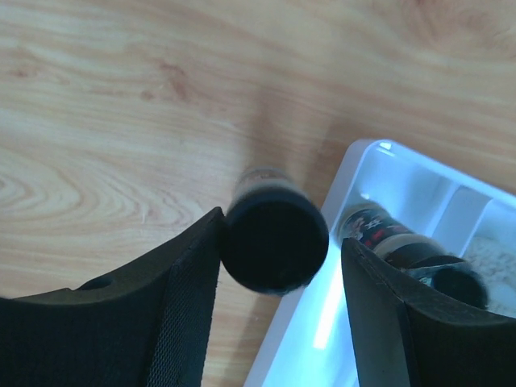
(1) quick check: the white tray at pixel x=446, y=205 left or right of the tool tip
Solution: right
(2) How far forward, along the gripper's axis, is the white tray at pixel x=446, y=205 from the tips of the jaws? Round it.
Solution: 7 cm
